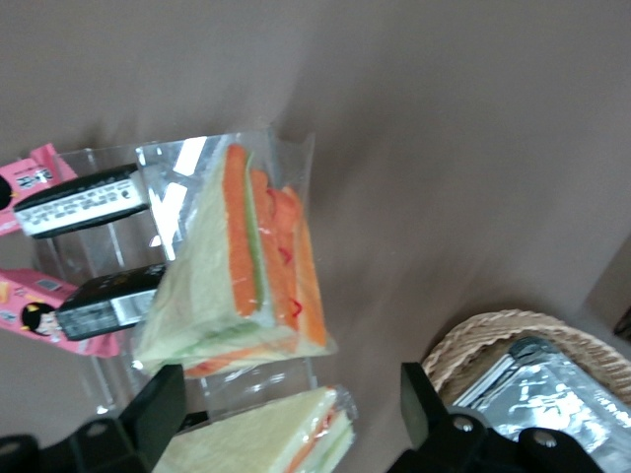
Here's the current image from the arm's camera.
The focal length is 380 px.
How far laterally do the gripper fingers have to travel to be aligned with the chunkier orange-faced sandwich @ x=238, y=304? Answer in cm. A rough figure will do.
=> left by 2
